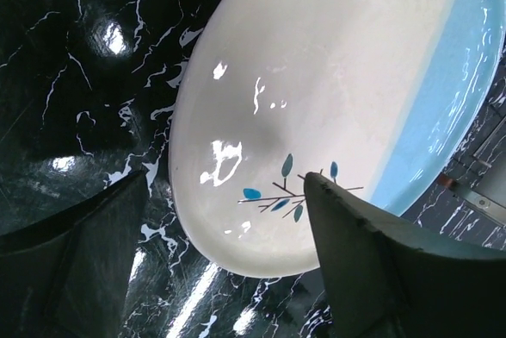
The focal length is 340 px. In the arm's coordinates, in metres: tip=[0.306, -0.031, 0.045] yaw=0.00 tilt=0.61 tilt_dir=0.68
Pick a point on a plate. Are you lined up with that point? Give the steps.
Plate: at (344, 62)
Going straight down, the gripper lands at: (224, 174)
Error right in the image ≈ 0.062 m
Error up in the image ≈ 0.044 m
Image right, in the arm's axes = (cos(yaw), sin(yaw)) = (cos(0.00), sin(0.00)) = (1.000, 0.000)
Image up, in the arm's axes = (-sin(yaw), cos(yaw)) = (0.000, 1.000)
Move = error right * image right + error up * image up = 0.062 * (1.000, 0.000) + 0.044 * (0.000, 1.000) = (0.062, 0.044) m
New position = tip + move = (0.306, -0.031) + (0.062, 0.044) = (0.368, 0.013) m
Length of the move = sqrt(0.062^2 + 0.044^2) = 0.076 m
Lined up (within 0.02 m)? 0.076 >= 0.02, so no
